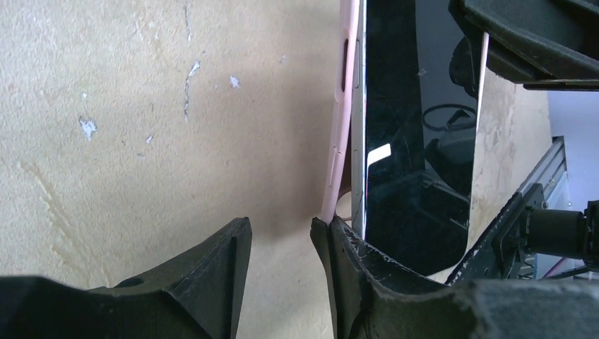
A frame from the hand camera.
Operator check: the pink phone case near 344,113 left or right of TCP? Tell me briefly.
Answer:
The pink phone case near 344,113 is positioned to the gripper's right.
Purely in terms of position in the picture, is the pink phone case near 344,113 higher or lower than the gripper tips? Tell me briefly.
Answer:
In the picture, the pink phone case near 344,113 appears higher than the gripper tips.
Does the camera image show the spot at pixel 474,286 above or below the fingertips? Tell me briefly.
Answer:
In the camera image, the spot at pixel 474,286 is below the fingertips.
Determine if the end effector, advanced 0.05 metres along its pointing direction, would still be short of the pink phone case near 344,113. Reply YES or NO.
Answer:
NO.
